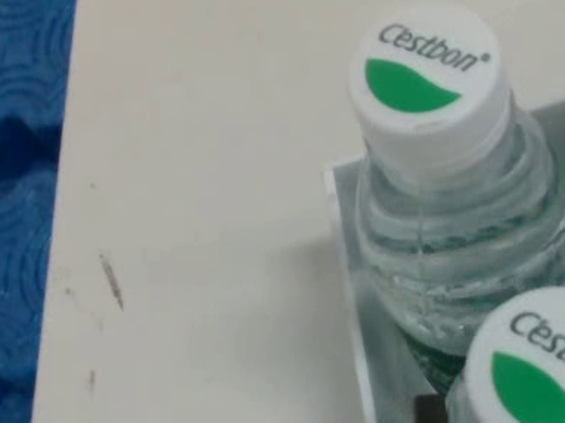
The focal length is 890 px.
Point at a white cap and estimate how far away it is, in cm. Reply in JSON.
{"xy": [428, 86], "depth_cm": 17.5}
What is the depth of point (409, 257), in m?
0.215
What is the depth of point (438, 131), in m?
0.174
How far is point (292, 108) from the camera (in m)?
0.421
